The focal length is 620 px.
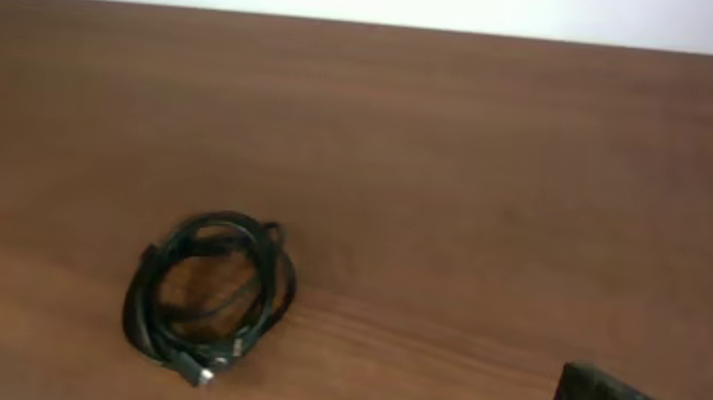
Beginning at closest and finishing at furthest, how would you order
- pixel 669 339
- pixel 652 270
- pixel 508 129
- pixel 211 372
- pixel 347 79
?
1. pixel 211 372
2. pixel 669 339
3. pixel 652 270
4. pixel 508 129
5. pixel 347 79

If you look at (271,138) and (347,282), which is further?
(271,138)

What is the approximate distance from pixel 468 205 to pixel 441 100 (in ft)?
0.474

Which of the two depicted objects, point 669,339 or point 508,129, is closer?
point 669,339

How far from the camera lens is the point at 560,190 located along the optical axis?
0.602 m

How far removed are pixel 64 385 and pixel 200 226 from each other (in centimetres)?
17.2

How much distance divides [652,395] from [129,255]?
17.01 inches

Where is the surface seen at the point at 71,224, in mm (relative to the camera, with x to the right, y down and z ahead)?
(-283, 26, 585)

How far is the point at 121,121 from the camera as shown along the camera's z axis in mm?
682

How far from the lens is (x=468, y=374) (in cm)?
49.0

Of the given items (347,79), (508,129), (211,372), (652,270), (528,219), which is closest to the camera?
(211,372)

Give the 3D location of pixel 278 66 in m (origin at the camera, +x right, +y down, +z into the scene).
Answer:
(-0.093, -0.160, 0.732)

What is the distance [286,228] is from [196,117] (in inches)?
7.62

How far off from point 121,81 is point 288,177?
0.274 m

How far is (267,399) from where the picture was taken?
0.476 meters

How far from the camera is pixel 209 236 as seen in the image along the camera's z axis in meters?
0.558

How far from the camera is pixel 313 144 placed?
0.647m

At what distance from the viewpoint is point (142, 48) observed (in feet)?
2.517

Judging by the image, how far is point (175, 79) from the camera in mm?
724

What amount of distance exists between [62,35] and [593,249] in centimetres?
69.6

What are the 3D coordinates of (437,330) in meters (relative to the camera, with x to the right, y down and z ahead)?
(0.061, 0.102, 0.513)

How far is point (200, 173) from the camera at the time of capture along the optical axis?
625mm

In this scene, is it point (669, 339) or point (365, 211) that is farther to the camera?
point (365, 211)
